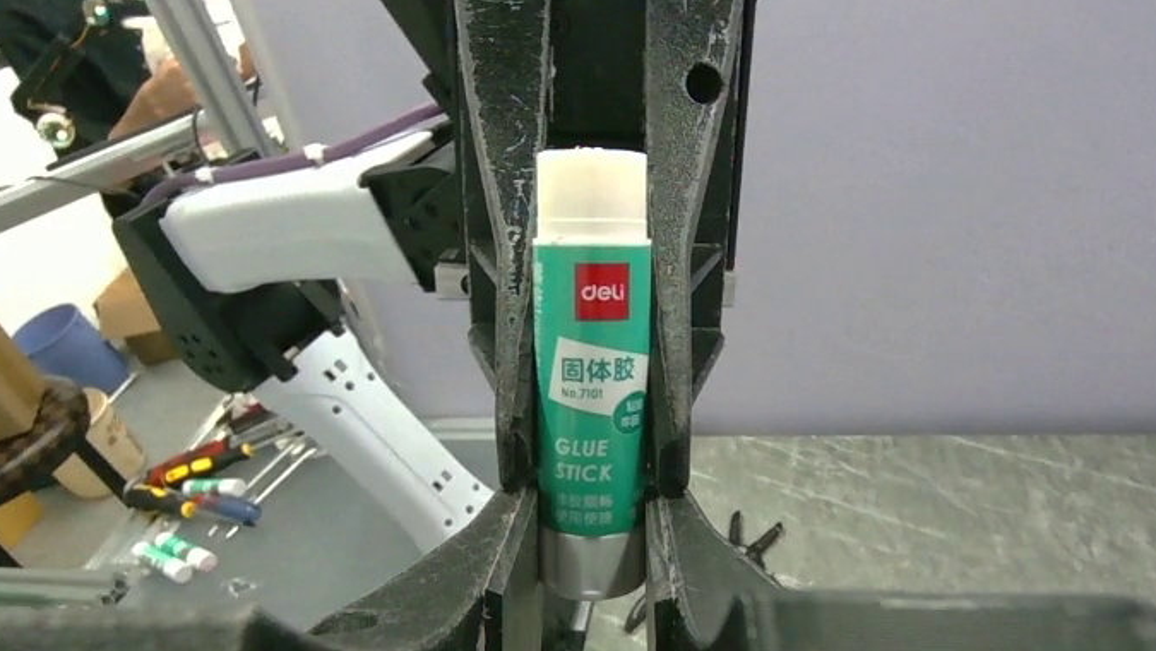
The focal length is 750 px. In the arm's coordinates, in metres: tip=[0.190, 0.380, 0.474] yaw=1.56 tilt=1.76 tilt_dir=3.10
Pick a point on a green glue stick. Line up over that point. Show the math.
Green glue stick: pixel (591, 244)
Spot straight below the gripper: (604, 483)
Offset right in the image ≈ 0.007 m
Offset up in the image ≈ 0.000 m
Image right, in the arm's axes = (cos(yaw), sin(yaw)) = (cos(1.56), sin(1.56)) = (0.011, 1.000)
Image up, in the arm's axes = (-sin(yaw), cos(yaw)) = (-1.000, 0.011)
Move = offset right × image right + offset up × image up = 0.007 × (0.011, 1.000) + 0.000 × (-1.000, 0.011) = (0.000, 0.007) m
Goal = tip + move = (0.190, 0.380) + (0.000, 0.007) = (0.190, 0.387) m
Length of the move = √(0.000² + 0.007²) = 0.007 m
Lined up to begin with (within 0.02 m)? 0.007 < 0.02, so yes
